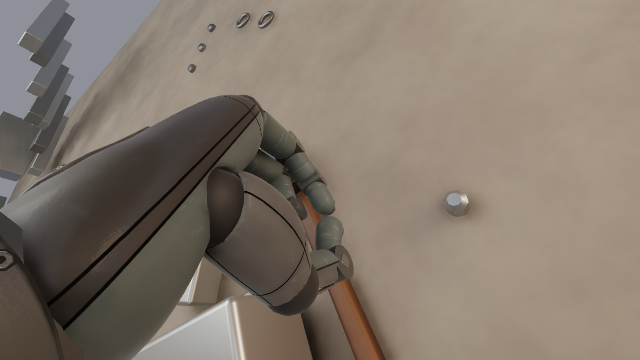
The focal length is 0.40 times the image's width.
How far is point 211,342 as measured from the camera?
0.275 metres

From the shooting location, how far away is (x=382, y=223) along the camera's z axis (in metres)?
0.377

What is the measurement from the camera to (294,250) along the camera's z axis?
0.101 m

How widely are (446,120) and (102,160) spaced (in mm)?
400

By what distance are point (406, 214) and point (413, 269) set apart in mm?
71

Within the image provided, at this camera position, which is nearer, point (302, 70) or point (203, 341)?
point (203, 341)

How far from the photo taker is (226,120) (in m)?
0.105

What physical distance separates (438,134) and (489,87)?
89mm

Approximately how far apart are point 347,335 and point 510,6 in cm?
50.7

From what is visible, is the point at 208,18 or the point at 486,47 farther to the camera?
the point at 208,18

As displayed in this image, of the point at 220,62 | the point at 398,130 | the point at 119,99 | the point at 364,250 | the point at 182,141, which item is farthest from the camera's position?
the point at 119,99

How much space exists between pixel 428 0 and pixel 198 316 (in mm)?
611

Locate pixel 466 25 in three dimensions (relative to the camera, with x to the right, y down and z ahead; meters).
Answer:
(0.230, -0.243, 0.426)

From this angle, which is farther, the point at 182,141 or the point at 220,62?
the point at 220,62

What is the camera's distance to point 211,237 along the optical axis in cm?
8.4

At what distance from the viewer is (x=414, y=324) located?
0.309 m

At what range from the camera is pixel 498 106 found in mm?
351

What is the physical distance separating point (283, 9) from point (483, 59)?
63.6 centimetres

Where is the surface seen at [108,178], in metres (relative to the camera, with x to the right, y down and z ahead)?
(-0.049, 0.000, 0.063)

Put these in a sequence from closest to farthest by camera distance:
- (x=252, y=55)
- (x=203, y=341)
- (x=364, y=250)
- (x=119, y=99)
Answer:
(x=203, y=341) → (x=364, y=250) → (x=252, y=55) → (x=119, y=99)

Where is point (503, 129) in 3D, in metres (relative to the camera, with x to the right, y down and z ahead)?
(0.228, -0.063, 0.336)

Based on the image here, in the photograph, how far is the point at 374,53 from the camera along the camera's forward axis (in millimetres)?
517

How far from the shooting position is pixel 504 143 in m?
0.330
